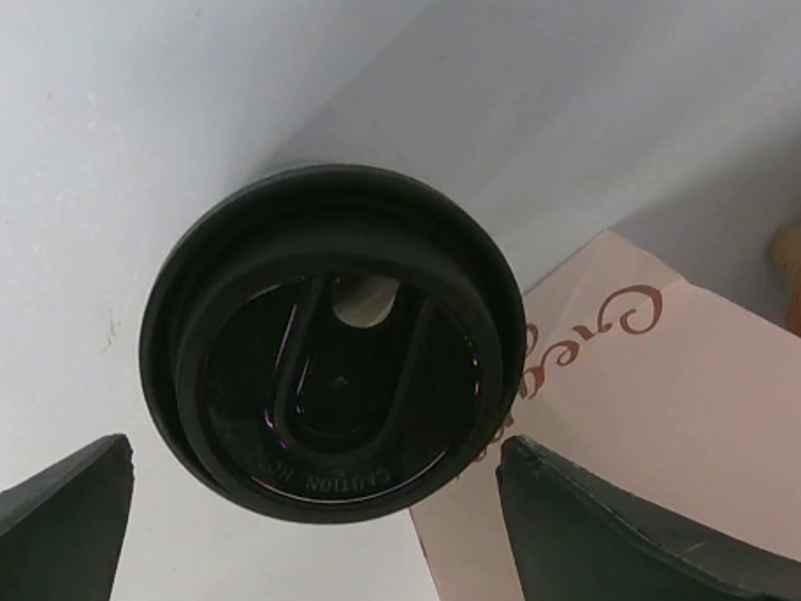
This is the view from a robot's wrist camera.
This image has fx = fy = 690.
Measured from the fingertips, the brown paper bag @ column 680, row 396 is 9.7 centimeters away.
The distance from the fingertips to the black sip lid is 2.3 centimeters.
